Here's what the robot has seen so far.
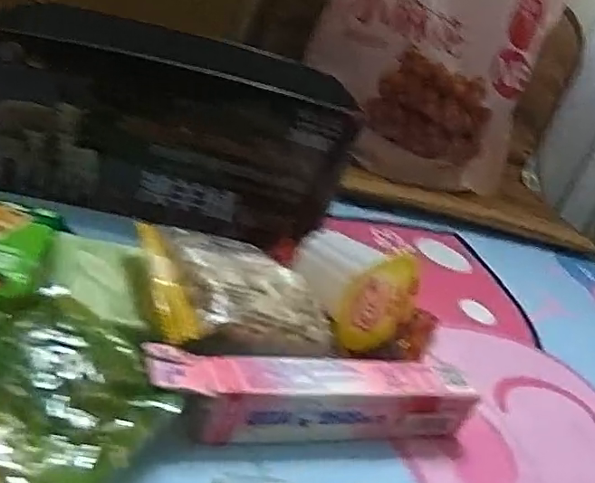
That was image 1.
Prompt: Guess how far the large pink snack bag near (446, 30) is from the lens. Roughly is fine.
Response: about 0.51 meters

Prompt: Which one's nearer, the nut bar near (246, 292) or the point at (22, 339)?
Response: the point at (22, 339)

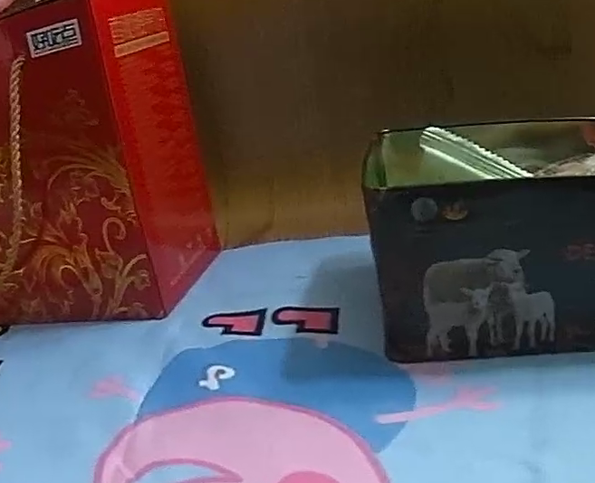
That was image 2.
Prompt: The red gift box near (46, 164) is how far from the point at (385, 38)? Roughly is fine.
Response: about 0.23 meters

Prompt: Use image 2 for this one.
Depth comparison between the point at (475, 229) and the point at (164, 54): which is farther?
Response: the point at (164, 54)

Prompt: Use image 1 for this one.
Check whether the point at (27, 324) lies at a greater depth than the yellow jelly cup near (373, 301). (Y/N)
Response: N

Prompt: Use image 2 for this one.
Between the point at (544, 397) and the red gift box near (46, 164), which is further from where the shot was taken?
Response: the red gift box near (46, 164)

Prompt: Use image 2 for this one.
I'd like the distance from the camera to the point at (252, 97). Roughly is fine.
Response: about 0.47 meters

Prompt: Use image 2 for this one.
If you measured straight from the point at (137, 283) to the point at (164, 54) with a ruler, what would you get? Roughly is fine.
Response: about 0.14 meters

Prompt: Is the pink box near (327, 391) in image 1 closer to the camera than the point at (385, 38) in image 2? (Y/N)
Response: Y

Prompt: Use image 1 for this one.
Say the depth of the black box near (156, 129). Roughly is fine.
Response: about 0.33 meters

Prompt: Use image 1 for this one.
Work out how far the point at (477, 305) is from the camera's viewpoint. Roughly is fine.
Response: about 0.39 meters

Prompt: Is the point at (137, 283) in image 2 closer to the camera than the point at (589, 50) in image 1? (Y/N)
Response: Y

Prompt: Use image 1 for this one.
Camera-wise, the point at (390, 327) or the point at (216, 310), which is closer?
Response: the point at (216, 310)

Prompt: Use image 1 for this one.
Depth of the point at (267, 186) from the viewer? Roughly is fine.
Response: about 0.36 meters

